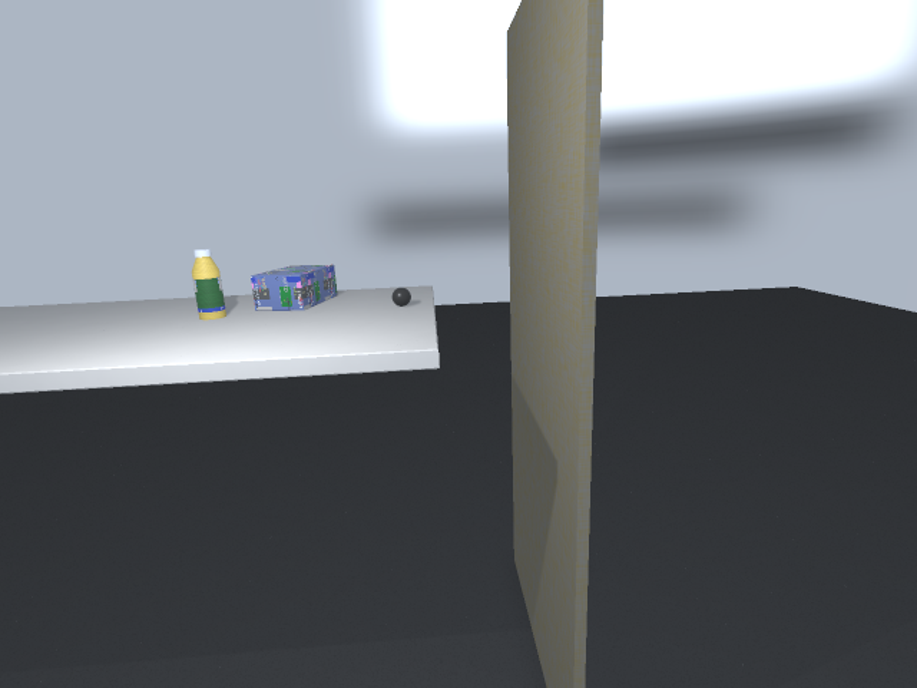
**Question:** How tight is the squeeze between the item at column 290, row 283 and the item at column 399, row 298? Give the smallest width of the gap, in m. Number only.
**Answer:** 0.18

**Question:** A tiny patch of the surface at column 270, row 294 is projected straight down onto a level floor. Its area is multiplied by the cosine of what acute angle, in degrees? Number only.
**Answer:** 90

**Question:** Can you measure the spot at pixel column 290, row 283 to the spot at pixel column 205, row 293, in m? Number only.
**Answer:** 0.16

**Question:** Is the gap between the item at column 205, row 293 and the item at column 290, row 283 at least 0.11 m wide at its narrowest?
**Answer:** No

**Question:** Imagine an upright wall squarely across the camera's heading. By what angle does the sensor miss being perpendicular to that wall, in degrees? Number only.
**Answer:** 75

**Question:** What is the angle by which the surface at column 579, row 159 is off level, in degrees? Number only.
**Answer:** 90

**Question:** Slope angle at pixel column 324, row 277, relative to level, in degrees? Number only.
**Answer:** 89

